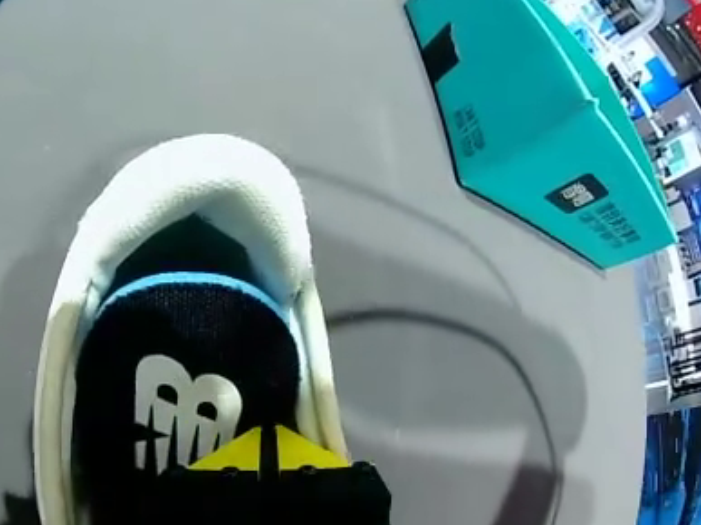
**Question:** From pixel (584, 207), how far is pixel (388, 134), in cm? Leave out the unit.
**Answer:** 21.9

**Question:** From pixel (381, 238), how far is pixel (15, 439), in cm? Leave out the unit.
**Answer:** 23.1

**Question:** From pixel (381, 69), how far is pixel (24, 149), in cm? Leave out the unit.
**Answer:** 29.2

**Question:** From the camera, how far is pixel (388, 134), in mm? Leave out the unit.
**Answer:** 290

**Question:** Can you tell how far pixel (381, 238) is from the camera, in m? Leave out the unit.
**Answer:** 0.247

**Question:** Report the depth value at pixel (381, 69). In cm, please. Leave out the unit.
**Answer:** 32.3

